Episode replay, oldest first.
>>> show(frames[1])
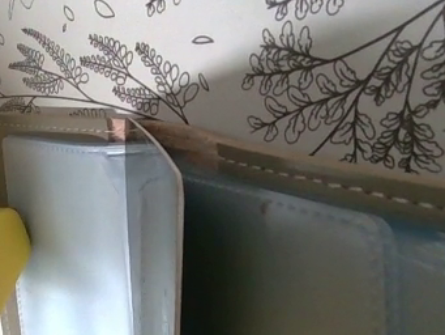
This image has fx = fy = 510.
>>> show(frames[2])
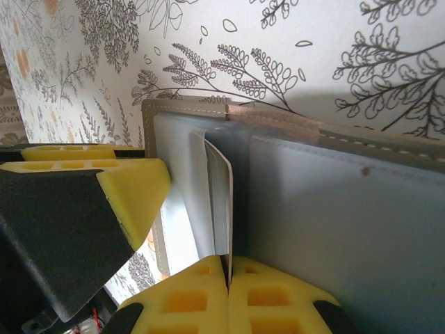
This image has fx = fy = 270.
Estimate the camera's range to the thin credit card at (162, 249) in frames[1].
10.6cm
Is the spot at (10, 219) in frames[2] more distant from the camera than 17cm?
No
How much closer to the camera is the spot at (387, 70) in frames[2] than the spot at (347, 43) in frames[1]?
2.3cm
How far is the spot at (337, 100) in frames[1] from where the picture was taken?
8.6cm
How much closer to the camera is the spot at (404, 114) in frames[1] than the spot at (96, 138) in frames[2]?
13.9cm
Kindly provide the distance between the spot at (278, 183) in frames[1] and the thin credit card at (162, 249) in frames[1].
3.0cm
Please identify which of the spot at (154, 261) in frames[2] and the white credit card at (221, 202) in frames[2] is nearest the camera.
The white credit card at (221, 202) in frames[2]
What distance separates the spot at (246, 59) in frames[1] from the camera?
9.5cm
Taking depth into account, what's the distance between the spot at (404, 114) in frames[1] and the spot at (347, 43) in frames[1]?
1.4cm
